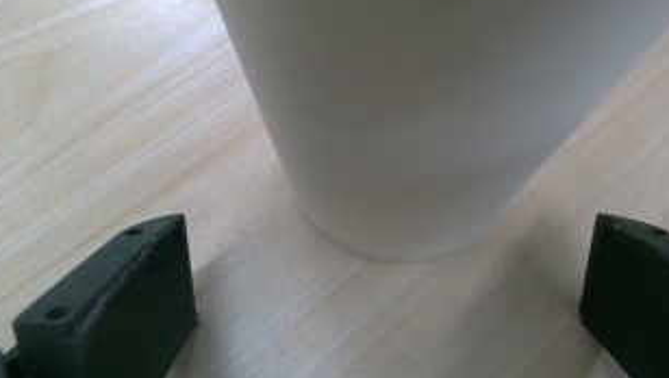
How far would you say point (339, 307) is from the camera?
0.104 meters

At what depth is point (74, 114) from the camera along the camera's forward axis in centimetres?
13.2

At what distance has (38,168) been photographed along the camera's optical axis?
0.123m

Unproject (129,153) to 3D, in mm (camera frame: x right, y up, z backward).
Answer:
(-54, 9, -125)

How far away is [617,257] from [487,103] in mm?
44

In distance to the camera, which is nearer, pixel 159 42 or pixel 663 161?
pixel 663 161

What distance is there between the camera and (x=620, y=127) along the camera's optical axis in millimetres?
127

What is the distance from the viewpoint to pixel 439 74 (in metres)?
0.051

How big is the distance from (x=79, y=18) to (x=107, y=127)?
4.7 cm

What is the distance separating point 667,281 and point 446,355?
0.148 feet

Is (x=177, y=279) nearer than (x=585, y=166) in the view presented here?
Yes

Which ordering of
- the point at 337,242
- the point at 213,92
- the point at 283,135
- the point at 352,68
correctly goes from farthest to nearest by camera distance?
the point at 213,92 → the point at 337,242 → the point at 283,135 → the point at 352,68

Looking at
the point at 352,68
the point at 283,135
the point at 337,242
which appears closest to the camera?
the point at 352,68

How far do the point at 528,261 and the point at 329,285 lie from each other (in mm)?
47

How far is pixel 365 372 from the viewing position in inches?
3.80

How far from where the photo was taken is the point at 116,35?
0.147 meters

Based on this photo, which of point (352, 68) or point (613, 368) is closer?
point (352, 68)

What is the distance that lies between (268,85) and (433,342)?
6.5 cm

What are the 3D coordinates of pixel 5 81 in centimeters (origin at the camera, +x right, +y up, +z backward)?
(-9.5, 3.1, -13.8)

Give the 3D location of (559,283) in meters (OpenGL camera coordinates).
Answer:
(0.051, -0.022, -0.105)

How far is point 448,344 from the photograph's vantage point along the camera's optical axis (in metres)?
0.099

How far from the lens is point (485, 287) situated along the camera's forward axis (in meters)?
0.105
